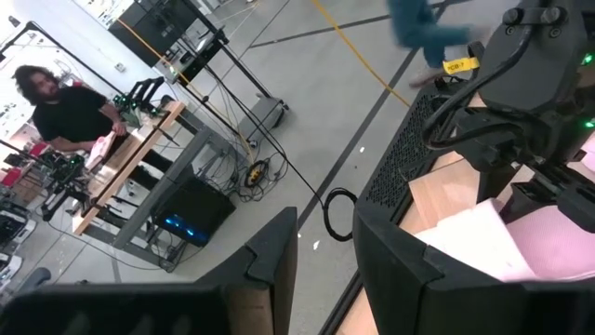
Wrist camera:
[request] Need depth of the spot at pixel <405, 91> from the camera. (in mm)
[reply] Depth: 2123 millimetres.
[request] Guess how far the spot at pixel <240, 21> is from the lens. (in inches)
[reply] Depth: 203.8 inches.
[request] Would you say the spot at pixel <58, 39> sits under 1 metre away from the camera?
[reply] No.
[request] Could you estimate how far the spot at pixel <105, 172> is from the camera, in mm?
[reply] The depth is 2366 millimetres.
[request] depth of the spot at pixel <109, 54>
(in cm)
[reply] 263.8 centimetres from the camera.
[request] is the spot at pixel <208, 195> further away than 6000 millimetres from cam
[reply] No.
